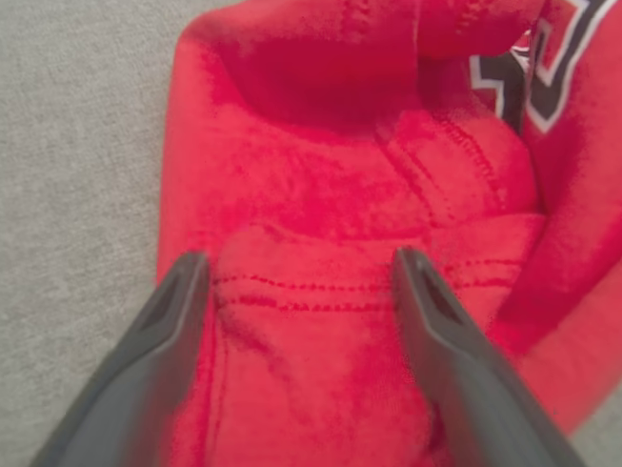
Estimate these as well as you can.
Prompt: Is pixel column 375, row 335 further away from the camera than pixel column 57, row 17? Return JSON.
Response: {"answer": false}

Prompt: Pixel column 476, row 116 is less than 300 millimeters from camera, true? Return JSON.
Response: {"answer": true}

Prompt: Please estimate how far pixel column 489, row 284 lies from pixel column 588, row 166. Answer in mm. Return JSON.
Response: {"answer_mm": 33}

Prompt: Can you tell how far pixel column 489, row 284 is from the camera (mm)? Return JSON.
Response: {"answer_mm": 101}

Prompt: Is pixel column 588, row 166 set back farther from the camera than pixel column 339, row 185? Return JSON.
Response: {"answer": false}

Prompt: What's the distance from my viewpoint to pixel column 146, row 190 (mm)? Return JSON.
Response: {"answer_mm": 124}

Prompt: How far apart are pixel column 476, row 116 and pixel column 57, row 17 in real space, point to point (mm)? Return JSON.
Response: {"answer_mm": 155}

